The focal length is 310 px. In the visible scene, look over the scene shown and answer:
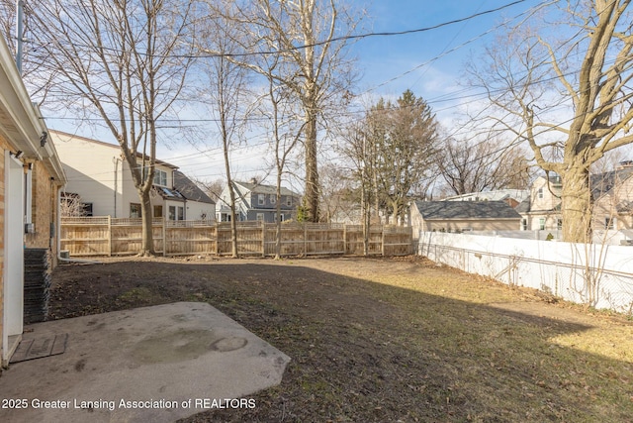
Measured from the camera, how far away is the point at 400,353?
3750 mm

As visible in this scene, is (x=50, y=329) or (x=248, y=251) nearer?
(x=50, y=329)

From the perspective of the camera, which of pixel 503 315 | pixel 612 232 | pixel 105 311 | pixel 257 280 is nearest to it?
pixel 105 311

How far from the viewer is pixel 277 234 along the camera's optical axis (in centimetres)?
1348

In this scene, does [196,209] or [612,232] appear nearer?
[612,232]

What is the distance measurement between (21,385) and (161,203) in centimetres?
1859

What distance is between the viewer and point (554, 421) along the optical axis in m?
2.62

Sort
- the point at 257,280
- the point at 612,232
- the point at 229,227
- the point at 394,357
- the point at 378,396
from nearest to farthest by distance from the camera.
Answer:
the point at 378,396, the point at 394,357, the point at 257,280, the point at 612,232, the point at 229,227

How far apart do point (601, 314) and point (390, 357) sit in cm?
568

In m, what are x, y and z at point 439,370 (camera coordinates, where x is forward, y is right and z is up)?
(3.36, 1.36, -1.75)

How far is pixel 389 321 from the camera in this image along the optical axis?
5.13 meters

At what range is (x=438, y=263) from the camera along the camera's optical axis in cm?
1330

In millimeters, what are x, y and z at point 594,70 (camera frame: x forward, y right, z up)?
(9250, 8432, 4253)

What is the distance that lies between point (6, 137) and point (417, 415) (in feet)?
15.9

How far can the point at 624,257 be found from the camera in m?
6.18

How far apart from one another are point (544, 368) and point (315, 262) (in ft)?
30.7

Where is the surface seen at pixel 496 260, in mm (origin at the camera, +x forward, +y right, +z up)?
(9828, 5776, -1559)

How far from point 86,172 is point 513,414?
2060 centimetres

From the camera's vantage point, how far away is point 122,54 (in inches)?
405

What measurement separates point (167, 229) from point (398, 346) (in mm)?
11681

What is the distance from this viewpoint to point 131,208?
1836 cm

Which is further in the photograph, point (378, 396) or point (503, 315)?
point (503, 315)

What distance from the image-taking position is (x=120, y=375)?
2678mm
